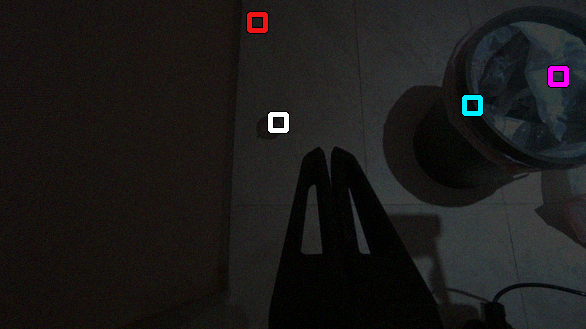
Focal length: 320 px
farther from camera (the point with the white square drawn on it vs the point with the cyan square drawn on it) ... the point with the white square drawn on it
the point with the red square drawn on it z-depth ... 33 inches
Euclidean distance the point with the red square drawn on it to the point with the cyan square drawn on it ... 23 inches
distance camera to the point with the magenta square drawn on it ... 21 inches
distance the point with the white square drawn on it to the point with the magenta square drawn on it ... 21 inches
